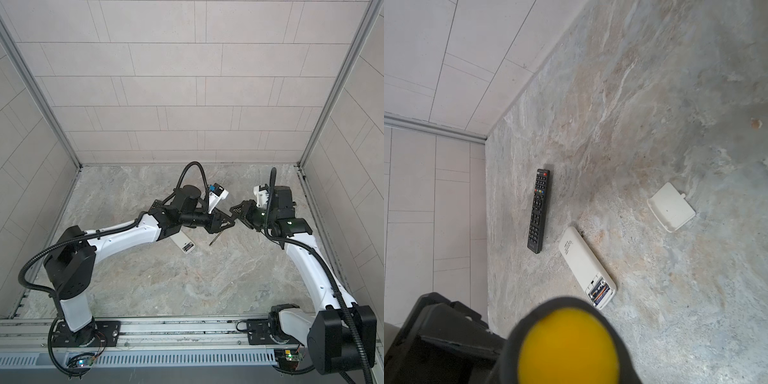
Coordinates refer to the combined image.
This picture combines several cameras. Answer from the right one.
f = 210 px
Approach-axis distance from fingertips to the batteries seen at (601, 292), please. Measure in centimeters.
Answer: Something like 17.8 centimeters.
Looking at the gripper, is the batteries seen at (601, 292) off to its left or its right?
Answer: Right for the batteries seen at (601, 292).
